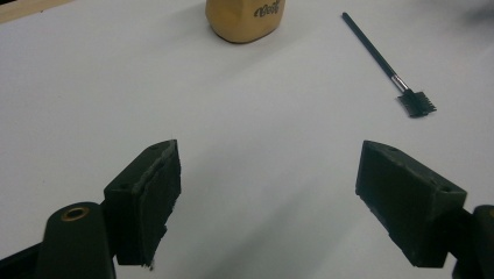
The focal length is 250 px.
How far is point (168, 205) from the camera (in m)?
0.09
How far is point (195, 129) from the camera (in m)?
0.21
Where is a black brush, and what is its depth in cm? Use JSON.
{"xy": [418, 107], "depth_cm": 22.5}
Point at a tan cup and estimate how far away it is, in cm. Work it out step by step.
Location: (244, 20)
Opposite edges: (209, 21), (280, 21)
Span in pixels = 280 - 209 = 71 px
Physical span: about 7.6 cm
Depth = focal length * physical span / span in pixels = 250 * 7.6 / 71 = 26.8 cm
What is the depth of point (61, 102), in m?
0.22
